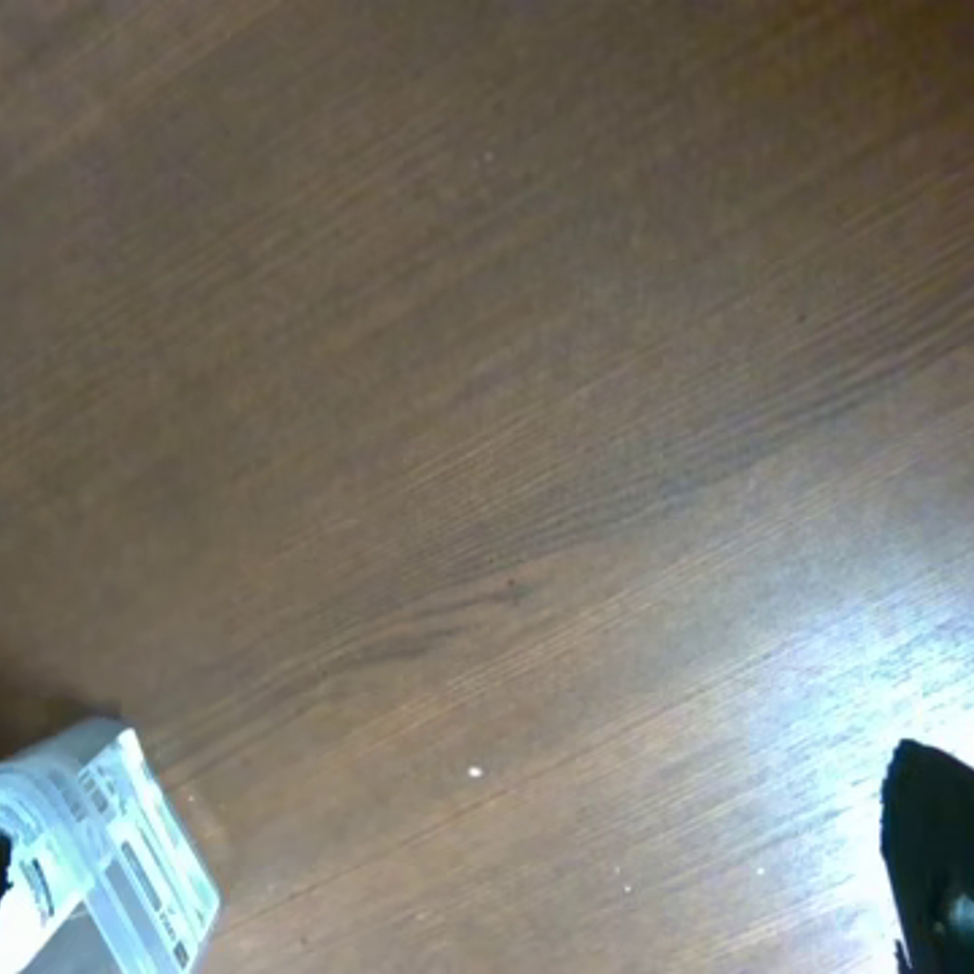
If the gripper moves 8 centimeters in the direction it points, is it still short of the container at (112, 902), or not?
yes

left or right of the jaws: the container
Reply in plain English.
left

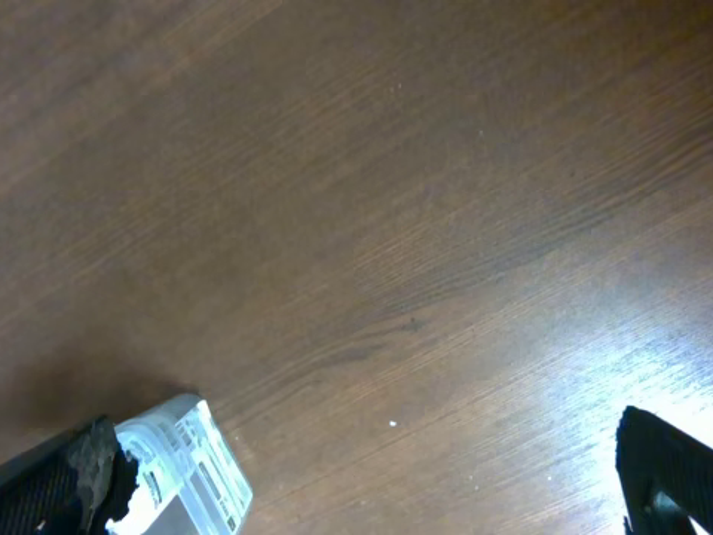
If the gripper moves 6.6 centimeters in the direction it points, is it still short of the container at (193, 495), or not?
yes

left or right of the jaws: the container
Reply in plain English.
left

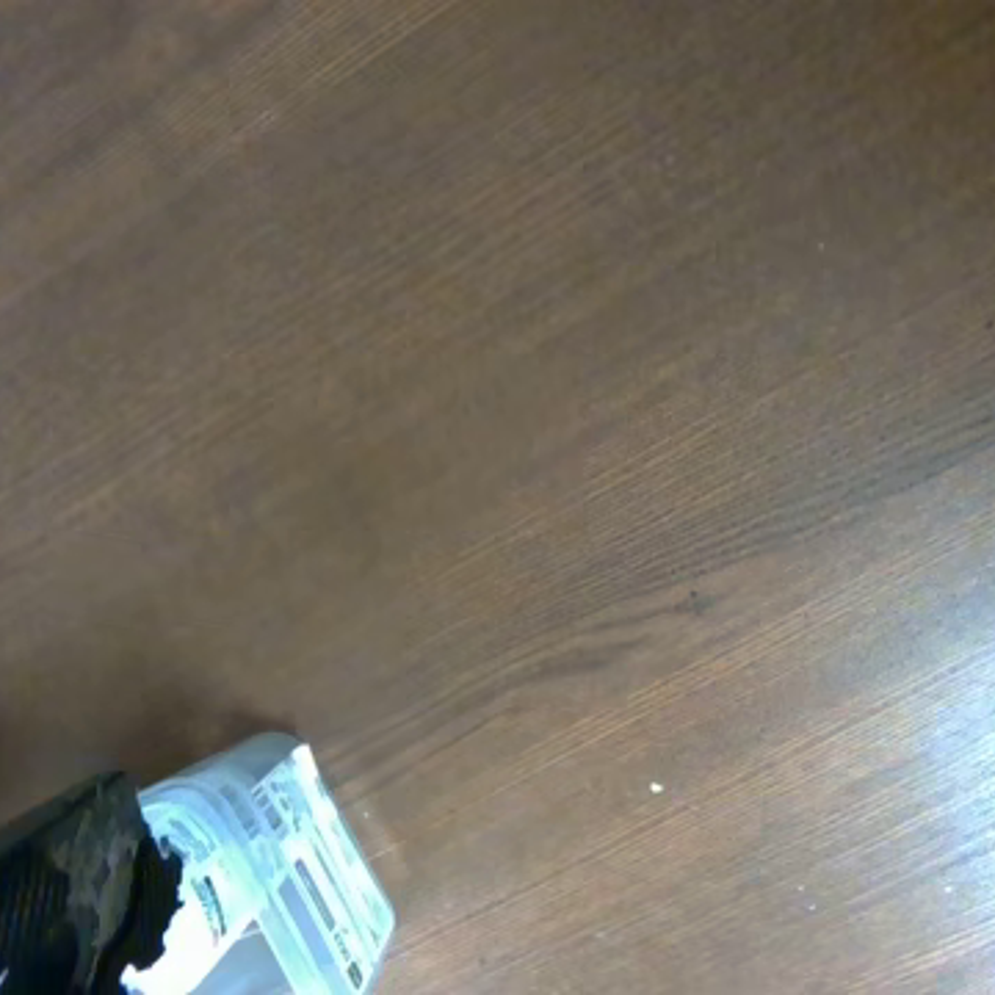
If the gripper moves 6 centimeters in the direction it points, is it still short of the container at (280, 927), or not?
yes

left or right of the jaws: the container
Reply in plain English.
left

